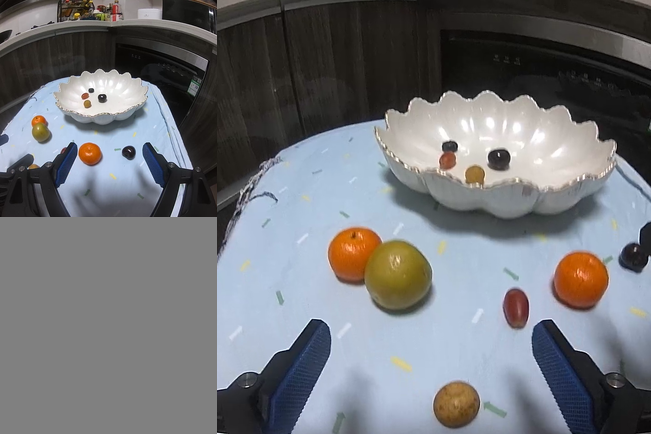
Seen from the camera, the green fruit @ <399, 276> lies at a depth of 18 centimetres.
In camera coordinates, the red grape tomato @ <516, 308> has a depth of 18 centimetres.
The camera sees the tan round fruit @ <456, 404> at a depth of 12 centimetres.
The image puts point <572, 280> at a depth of 18 centimetres.
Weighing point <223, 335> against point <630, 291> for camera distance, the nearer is point <223, 335>.
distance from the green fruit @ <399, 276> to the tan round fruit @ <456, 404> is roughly 9 centimetres
